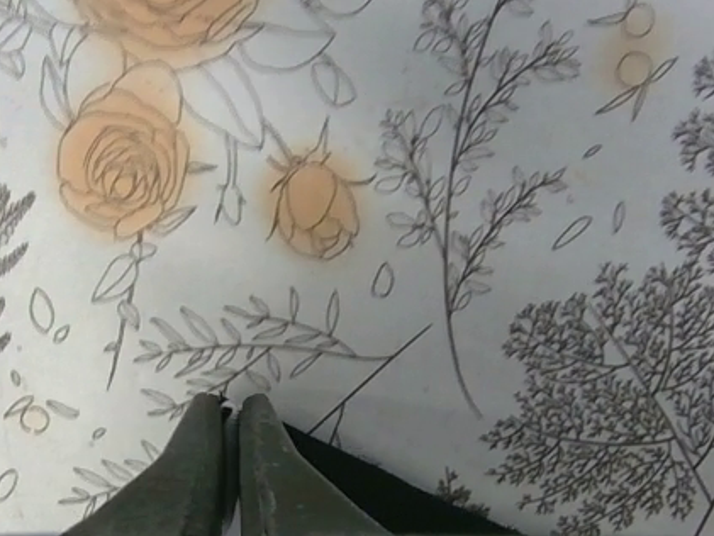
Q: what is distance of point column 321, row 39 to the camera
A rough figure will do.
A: 6 in
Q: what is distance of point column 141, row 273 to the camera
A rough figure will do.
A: 6 in
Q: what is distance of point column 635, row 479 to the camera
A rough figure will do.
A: 6 in
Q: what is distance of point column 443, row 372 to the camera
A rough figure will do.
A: 6 in
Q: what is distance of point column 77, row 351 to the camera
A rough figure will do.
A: 6 in
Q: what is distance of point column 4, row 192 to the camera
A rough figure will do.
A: 6 in
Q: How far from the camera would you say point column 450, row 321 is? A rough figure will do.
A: 6 in
